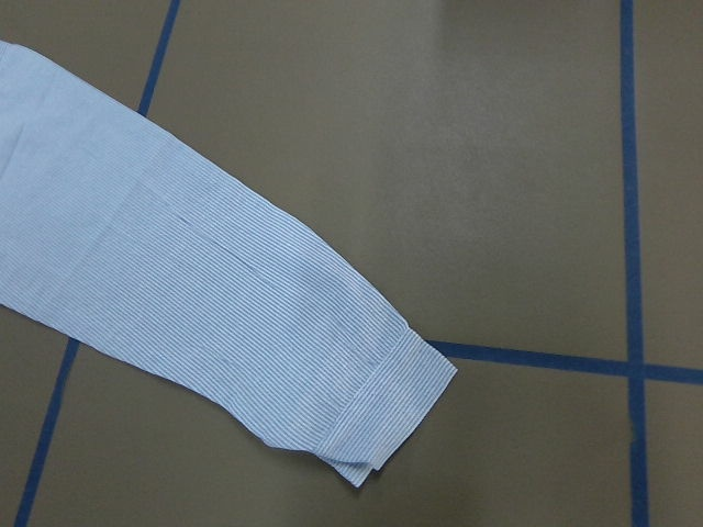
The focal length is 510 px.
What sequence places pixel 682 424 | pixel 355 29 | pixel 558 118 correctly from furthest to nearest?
pixel 355 29 > pixel 558 118 > pixel 682 424

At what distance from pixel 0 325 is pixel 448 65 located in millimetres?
415

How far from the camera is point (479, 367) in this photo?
0.344 metres

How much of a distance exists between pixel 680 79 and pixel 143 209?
0.434m

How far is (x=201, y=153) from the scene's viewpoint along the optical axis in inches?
16.68

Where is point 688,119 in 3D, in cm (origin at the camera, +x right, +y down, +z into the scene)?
(25.0, -10.7, 37.8)

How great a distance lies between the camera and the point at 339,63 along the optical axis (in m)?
0.432

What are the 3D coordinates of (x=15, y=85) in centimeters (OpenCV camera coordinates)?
(-31.4, -16.5, 47.2)

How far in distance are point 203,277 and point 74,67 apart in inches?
9.98

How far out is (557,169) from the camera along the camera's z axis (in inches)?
14.91

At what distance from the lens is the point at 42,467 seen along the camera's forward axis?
1.182 ft

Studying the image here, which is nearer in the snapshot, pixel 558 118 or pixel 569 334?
pixel 569 334

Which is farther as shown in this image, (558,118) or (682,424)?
(558,118)

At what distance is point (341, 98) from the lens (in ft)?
1.383

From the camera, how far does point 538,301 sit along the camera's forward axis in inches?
13.85

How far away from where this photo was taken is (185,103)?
441mm

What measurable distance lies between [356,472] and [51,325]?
259mm

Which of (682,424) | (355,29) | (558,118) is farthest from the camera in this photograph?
(355,29)

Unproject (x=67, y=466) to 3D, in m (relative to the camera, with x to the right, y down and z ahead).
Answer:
(-0.202, 0.145, 0.358)

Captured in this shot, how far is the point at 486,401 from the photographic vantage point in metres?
0.337

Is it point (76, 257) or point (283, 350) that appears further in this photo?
point (76, 257)

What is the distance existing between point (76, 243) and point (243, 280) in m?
0.148

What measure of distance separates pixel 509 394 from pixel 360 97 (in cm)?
25.8
